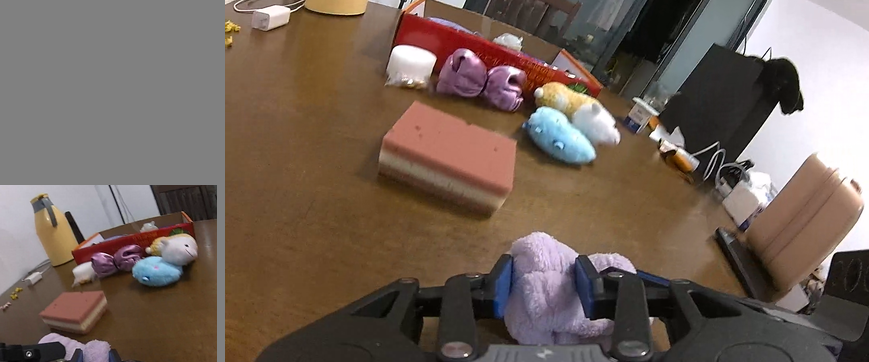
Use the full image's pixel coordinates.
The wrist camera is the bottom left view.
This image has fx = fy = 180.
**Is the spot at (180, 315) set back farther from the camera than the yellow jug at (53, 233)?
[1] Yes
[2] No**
2

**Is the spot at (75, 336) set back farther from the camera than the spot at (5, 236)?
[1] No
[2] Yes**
1

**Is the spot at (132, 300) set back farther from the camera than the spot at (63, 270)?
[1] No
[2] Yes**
1

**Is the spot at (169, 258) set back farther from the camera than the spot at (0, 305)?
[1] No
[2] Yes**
1

